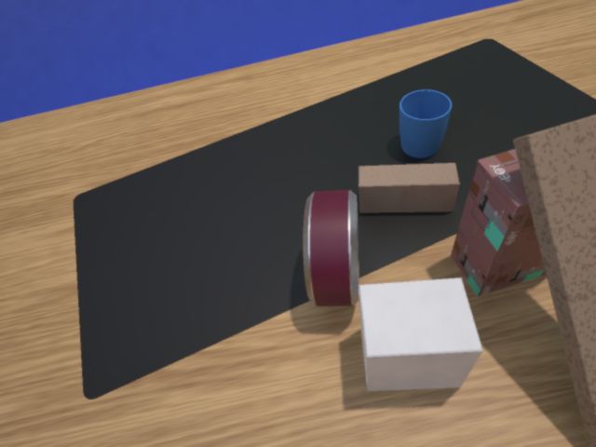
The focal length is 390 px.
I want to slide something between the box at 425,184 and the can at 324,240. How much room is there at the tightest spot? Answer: 1.0 inches
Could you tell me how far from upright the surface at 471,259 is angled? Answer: 0 degrees
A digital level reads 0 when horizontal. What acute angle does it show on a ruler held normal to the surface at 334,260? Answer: 45 degrees
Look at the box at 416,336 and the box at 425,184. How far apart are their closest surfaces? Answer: 4.2 inches
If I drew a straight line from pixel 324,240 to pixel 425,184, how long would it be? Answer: 4.8 inches
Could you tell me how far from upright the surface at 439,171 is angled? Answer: 90 degrees
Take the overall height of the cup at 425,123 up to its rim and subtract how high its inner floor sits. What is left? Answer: 1.8 inches
